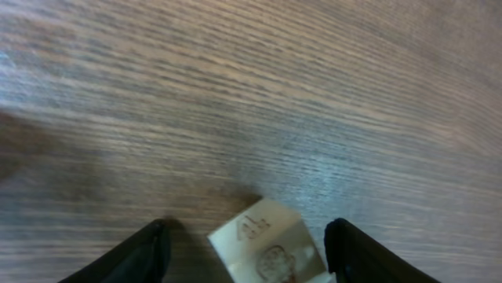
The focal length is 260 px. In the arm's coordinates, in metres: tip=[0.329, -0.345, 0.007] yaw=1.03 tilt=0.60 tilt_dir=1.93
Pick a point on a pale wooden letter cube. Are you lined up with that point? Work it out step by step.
Pale wooden letter cube: at (267, 248)
Where the gripper would land if lowered straight down: (249, 232)
Offset right in the picture ≈ 0.002 m
Offset up in the picture ≈ -0.002 m
Picture right, in the arm's axes = (cos(yaw), sin(yaw)) = (cos(1.03), sin(1.03)) = (0.515, 0.857)
Picture up, in the arm's axes = (-sin(yaw), cos(yaw)) = (-0.857, 0.515)
Move = offset right × picture right + offset up × picture up = 0.002 × (0.515, 0.857) + (-0.002) × (-0.857, 0.515) = (0.003, 0.001) m
Target = tip + move = (0.329, -0.345) + (0.003, 0.001) = (0.332, -0.344) m
Length of the move = √(0.003² + 0.001²) = 0.003 m
Lined up (within 0.02 m)? 0.003 < 0.02, so yes
